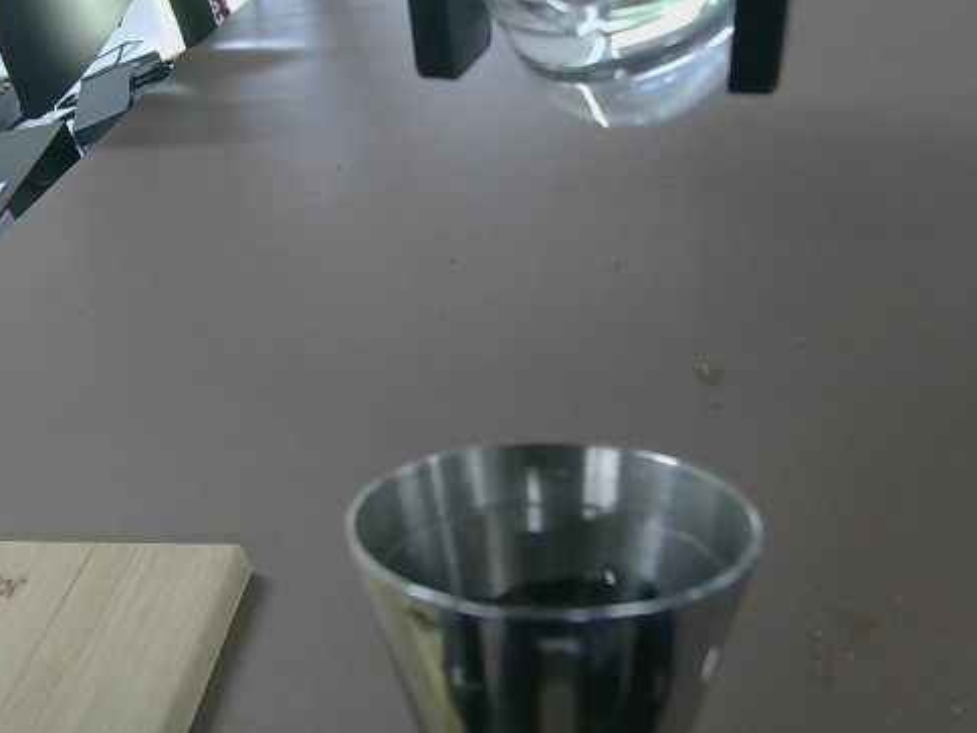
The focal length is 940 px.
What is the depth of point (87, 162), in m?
0.753
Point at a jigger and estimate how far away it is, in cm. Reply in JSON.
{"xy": [554, 588], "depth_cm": 12.7}
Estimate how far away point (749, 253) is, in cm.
50.1
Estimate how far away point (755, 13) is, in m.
0.167
